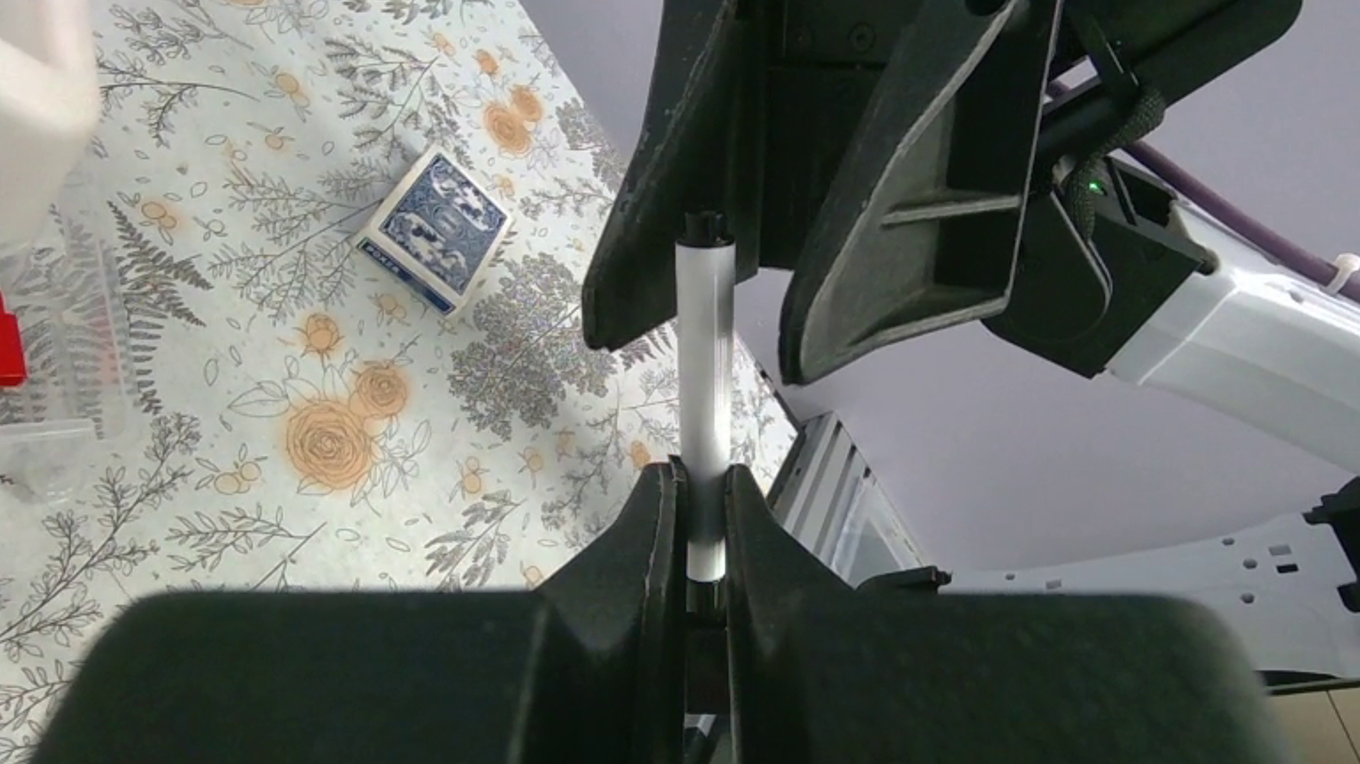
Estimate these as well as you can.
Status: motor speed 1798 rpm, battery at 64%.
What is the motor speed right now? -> 1798 rpm.
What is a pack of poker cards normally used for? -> Playing card games.
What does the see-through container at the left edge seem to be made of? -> It seems to be made of clear plastic.
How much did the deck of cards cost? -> Can't tell from the photo.
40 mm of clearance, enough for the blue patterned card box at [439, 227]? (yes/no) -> no
